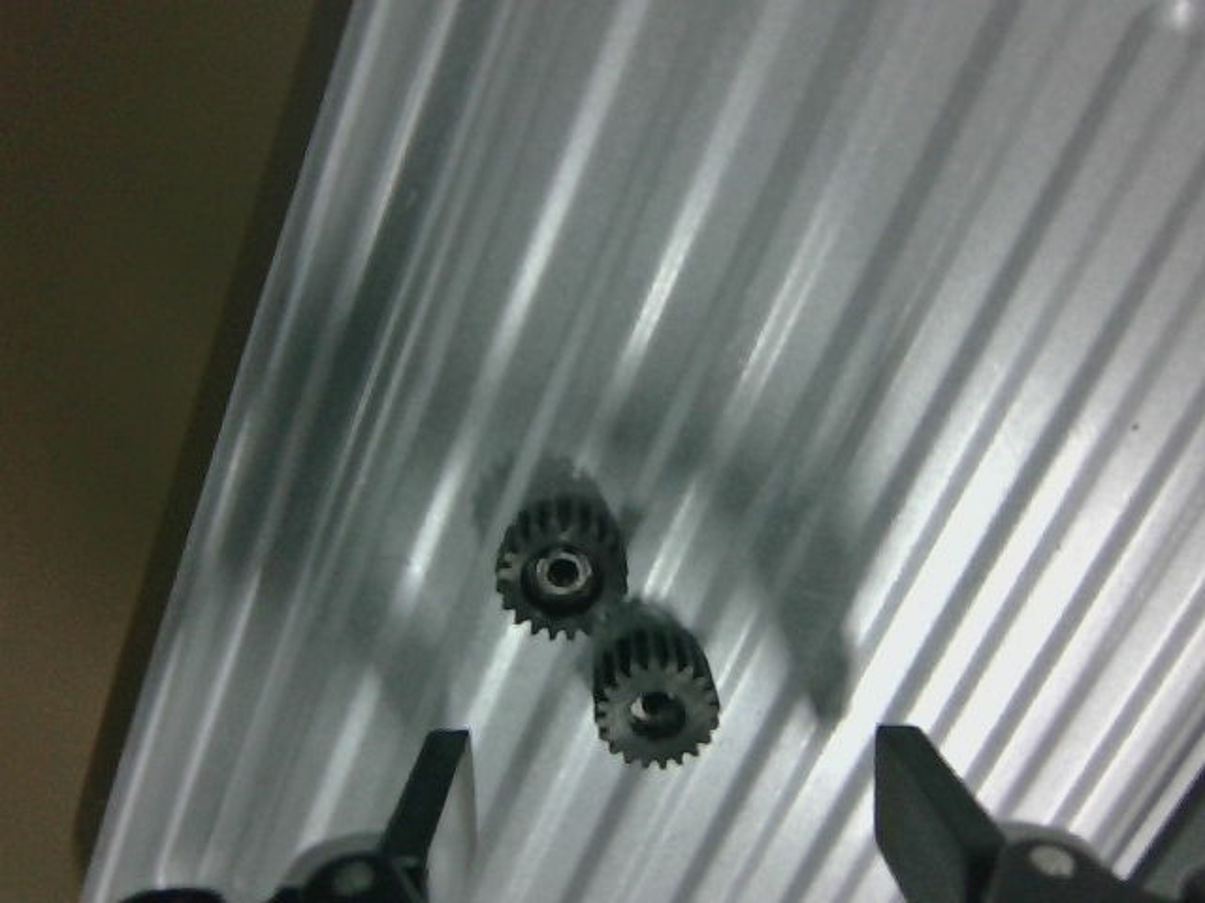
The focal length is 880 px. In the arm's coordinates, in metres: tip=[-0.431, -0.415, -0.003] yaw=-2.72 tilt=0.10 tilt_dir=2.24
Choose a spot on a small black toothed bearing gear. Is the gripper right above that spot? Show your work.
Small black toothed bearing gear: at (562, 555)
Where the gripper would land: (669, 758)
Error right in the image ≈ -0.019 m
Error up in the image ≈ 0.044 m
Image right, in the arm's axes = (cos(yaw), sin(yaw)) = (cos(-2.72), sin(-2.72)) = (-0.912, -0.409)
Image up, in the arm's axes = (-sin(yaw), cos(yaw)) = (0.409, -0.912)
Move = error right · image right + error up · image up = -0.019 · (-0.912, -0.409) + 0.044 · (0.409, -0.912) = (0.035, -0.032) m
Target = tip + move = (-0.431, -0.415) + (0.035, -0.032) = (-0.396, -0.447) m
Distance to move = √(0.035² + (-0.032)²) = 0.047 m
Lined up (within 0.02 m)? 0.047 ≥ 0.02, so no
